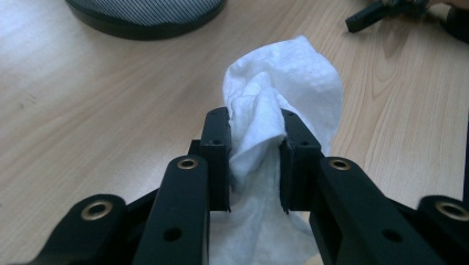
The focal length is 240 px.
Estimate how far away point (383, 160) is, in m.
0.220
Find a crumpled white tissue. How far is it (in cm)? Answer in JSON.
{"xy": [282, 105], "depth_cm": 11.4}
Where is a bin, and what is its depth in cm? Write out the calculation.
Pixel: (144, 17)
Opposite edges: (81, 20), (210, 20)
Size in the image = 210 - 81 = 129 px
True size ~ 13.1 cm
Distance = focal length * true size / size in the image = 240 * 13.1 / 129 = 24.4 cm
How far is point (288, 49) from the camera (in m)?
0.133
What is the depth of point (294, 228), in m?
0.099
